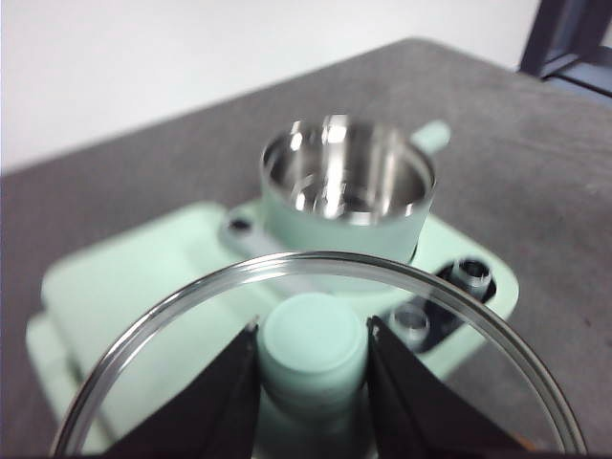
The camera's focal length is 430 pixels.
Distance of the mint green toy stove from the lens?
334 millimetres

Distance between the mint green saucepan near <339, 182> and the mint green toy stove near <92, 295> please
252 millimetres

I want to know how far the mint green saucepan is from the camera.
456 millimetres

